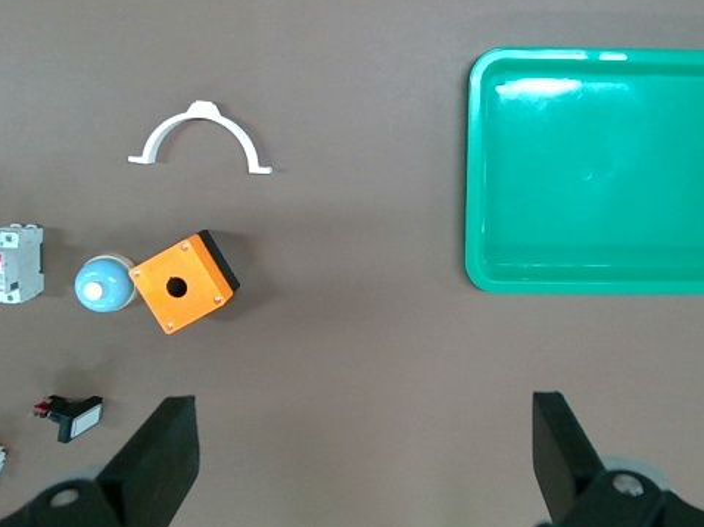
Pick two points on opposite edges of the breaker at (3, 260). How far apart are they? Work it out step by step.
Actual size ≈ 7.7 cm
Edge pixels: (3, 227), (5, 302)
Apparent size = √((5 - 3)² + (302 - 227)²) = 75 px
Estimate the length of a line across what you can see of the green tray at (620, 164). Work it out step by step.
Actual size ≈ 26.1 cm
Edge pixels: (621, 293), (624, 49)
Apparent size = √((624 - 621)² + (293 - 49)²) = 244 px
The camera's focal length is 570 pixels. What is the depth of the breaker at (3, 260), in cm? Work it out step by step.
Distance from the camera = focal length · actual size / apparent size = 570 · 7.7 / 75 = 58.5 cm
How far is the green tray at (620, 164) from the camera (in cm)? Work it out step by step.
Distance from the camera = focal length · actual size / apparent size = 570 · 26.1 / 244 = 61.0 cm
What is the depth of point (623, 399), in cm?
66.2
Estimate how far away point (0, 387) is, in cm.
65.1
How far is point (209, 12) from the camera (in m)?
0.603
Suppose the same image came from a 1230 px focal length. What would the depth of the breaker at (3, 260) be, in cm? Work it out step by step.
Distance from the camera = focal length · actual size / apparent size = 1230 · 7.7 / 75 = 126.3 cm
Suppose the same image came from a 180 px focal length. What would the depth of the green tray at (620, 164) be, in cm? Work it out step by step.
Distance from the camera = focal length · actual size / apparent size = 180 · 26.1 / 244 = 19.3 cm
